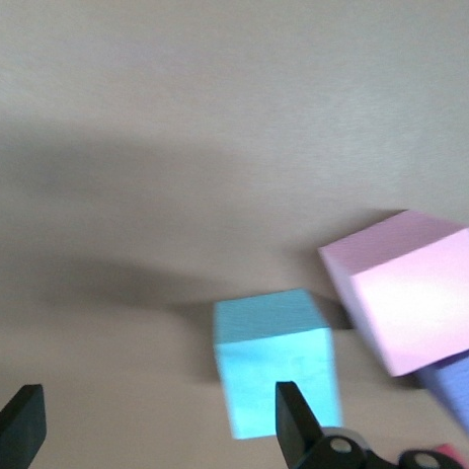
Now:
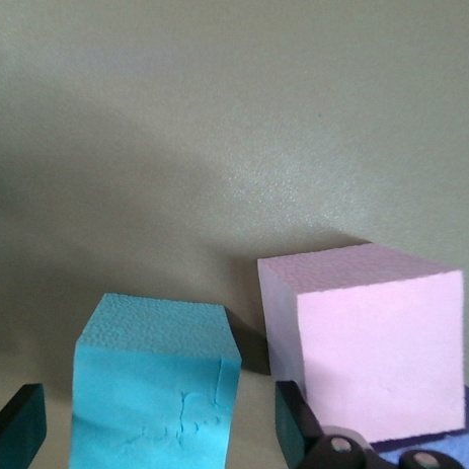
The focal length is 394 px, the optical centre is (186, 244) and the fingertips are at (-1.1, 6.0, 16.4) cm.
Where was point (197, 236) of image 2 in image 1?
[269, 243]
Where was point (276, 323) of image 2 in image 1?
[345, 293]
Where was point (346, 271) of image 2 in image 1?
[387, 246]
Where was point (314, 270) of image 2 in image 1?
[363, 250]
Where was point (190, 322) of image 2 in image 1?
[284, 308]
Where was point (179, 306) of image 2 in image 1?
[272, 298]
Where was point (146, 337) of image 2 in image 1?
[258, 328]
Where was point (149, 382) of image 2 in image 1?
[270, 356]
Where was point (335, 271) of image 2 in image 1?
[379, 248]
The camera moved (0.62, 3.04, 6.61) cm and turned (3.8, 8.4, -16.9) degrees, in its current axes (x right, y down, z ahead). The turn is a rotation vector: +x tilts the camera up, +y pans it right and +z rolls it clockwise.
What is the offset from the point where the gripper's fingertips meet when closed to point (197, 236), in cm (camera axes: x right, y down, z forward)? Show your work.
In image 1: (269, 243)
Lens distortion: small
Corrected for the turn = (269, 243) rotated by (-3.8, -8.4, 16.9) degrees = (204, 284)
Parallax in y = 284 − 236 = 48 px
Pixels from centre = 284 − 244 = 40 px
Depth = (focal length × move down − pixels from centre × move ahead) / parallax = (394 × 3.04 − 40 × 6.61) / 48 = (1197.76 − 264.4) / 48 = 933.36 / 48 = 19.4 cm
Right of the camera = (x − centre x) × depth / focal length = (197 − 186) × 19.4 / 394 = 0.5 cm
Down from the camera = (y − centre y) × depth / focal length = (236 − 244) × 19.4 / 394 = -0.4 cm
Offset = (right, down, depth) − fingertips = (0.5, -0.4, 19.4) − (-1.1, 6.0, 16.4) = (1.6, -6.4, 3.0) cm
Between the fingers? no
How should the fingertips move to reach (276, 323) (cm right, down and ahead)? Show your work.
In image 1: (345, 293)
Lens distortion: small
Corrected for the turn = (345, 293) rotated by (-3.8, -8.4, 16.9) degrees = (260, 351)
Parallax in y = 351 − 323 = 28 px
Pixels from centre = 351 − 244 = 107 px
Depth = (focal length × move down − pixels from centre × move ahead) / parallax = (394 × 3.04 − 107 × 6.61) / 28 = (1197.76 − 707.27) / 28 = 490.49 / 28 = 17.5 cm
Right of the camera = (x − centre x) × depth / focal length = (276 − 186) × 17.5 / 394 = 4.0 cm
Down from the camera = (y − centre y) × depth / focal length = (323 − 244) × 17.5 / 394 = 3.5 cm
Offset = (right, down, depth) − fingertips = (4.0, 3.5, 17.5) − (-1.1, 6.0, 16.4) = (5.1, -2.5, 1.1) cm
Between the fingers? no
